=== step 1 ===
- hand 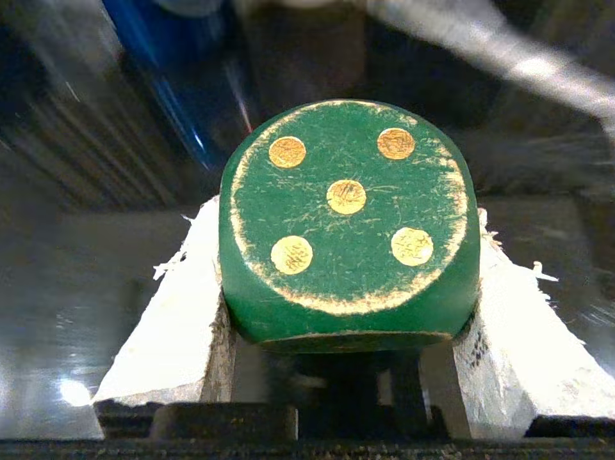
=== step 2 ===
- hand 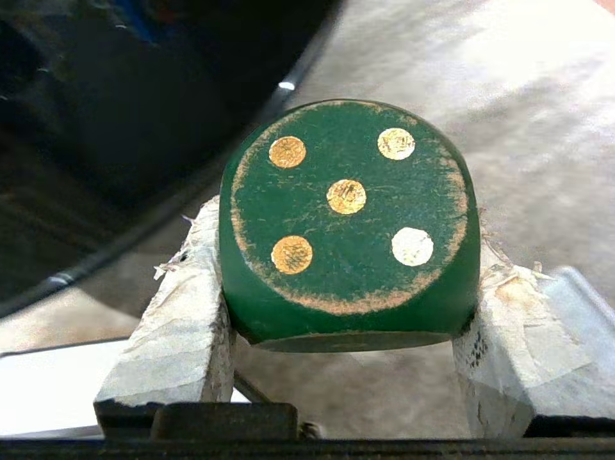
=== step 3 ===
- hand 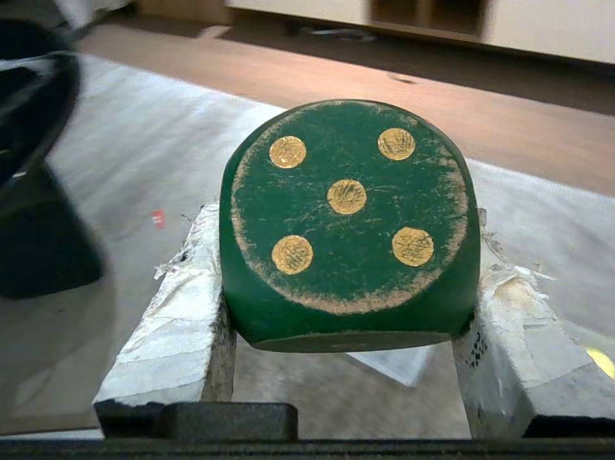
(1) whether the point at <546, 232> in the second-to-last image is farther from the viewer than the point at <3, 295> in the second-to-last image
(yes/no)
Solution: Yes
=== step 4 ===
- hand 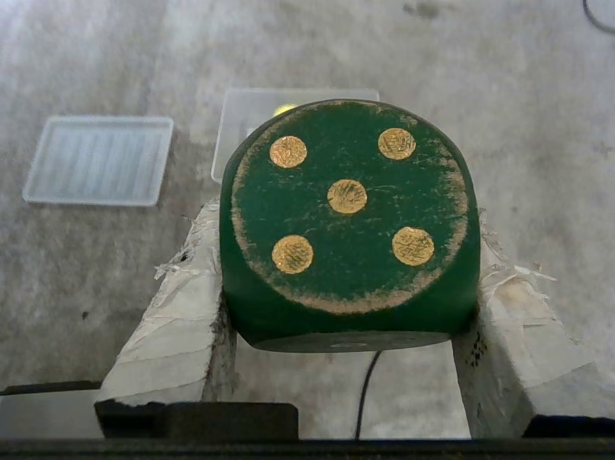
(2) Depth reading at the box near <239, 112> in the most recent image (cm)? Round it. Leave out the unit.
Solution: 78
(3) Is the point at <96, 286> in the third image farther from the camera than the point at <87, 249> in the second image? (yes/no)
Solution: Yes
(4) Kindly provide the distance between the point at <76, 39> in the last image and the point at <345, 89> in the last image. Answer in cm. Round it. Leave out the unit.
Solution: 61
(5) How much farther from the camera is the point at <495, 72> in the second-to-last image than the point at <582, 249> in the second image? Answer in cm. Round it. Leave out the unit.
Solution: 60
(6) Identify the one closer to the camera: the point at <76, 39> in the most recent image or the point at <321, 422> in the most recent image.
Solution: point at <321, 422> in the most recent image
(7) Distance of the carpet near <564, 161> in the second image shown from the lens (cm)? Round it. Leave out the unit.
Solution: 72
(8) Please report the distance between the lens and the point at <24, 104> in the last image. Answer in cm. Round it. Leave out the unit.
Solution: 85
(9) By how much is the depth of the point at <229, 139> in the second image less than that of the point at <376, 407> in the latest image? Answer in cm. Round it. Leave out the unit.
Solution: 27
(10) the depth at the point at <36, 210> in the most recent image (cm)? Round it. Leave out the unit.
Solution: 76
